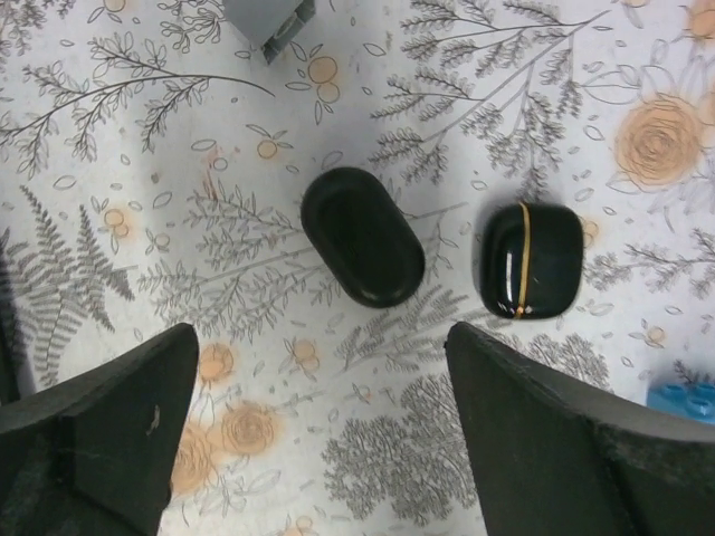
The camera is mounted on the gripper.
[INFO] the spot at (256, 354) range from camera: 235 mm
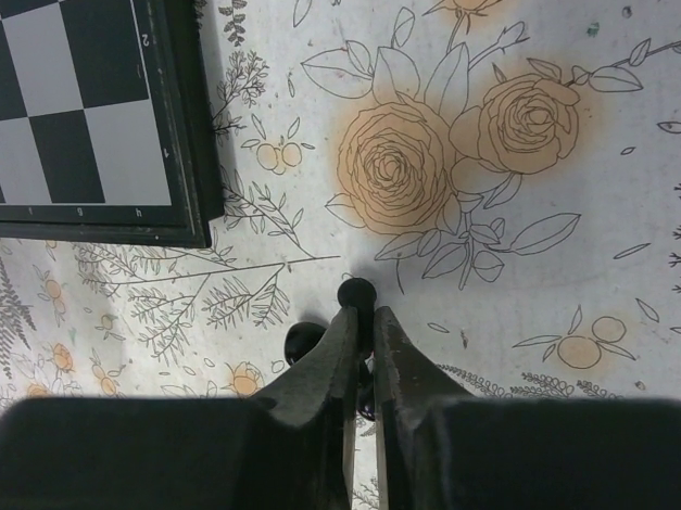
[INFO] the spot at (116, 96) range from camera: 167 mm
